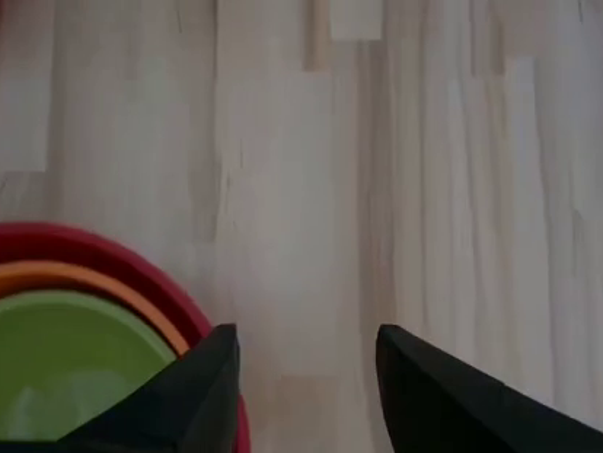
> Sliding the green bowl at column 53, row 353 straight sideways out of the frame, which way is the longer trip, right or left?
right
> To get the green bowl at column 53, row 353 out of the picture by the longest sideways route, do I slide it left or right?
right
